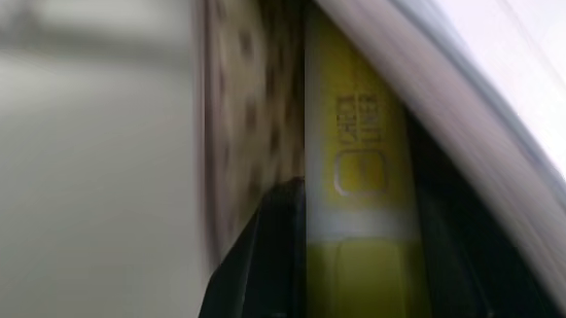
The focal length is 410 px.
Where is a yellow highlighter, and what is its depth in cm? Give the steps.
Pixel: (359, 227)
Edge pixels: (307, 208), (417, 207)
Apparent size = sqrt((417 - 307)^2 + (208 - 207)^2) = 110 px
Actual size: about 2.3 cm
Depth = focal length * actual size / apparent size = 410 * 2.3 / 110 = 8.6 cm
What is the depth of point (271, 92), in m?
0.100
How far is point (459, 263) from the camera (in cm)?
6.3
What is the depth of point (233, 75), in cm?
9.4
